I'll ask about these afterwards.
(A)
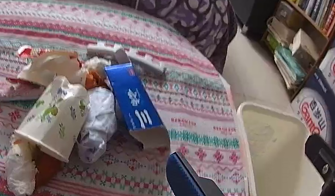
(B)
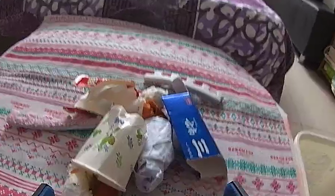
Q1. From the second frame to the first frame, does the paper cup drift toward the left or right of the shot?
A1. Left.

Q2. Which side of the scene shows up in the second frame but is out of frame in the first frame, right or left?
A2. Left.

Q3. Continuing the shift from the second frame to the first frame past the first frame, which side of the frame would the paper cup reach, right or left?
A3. Left.

